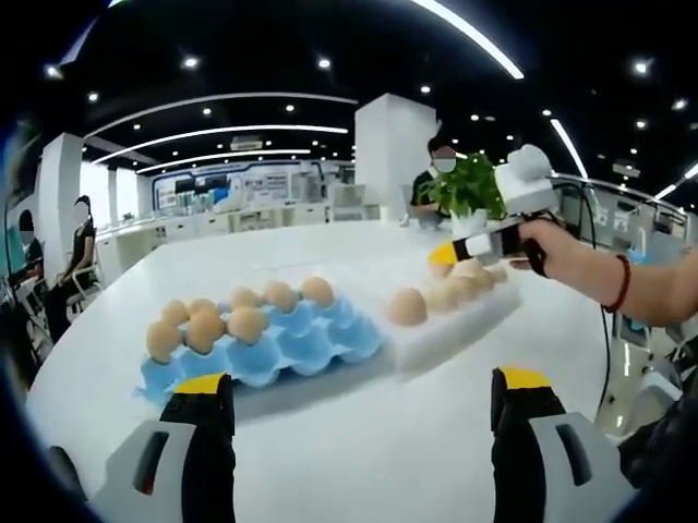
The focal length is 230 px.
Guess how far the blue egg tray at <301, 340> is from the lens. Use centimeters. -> 20.8
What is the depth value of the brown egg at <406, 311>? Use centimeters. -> 23.1
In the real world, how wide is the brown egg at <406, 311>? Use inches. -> 1.6
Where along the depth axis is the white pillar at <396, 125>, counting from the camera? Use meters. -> 3.147
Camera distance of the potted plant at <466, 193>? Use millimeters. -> 717
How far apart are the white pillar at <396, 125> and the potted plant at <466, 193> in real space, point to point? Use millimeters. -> 3141
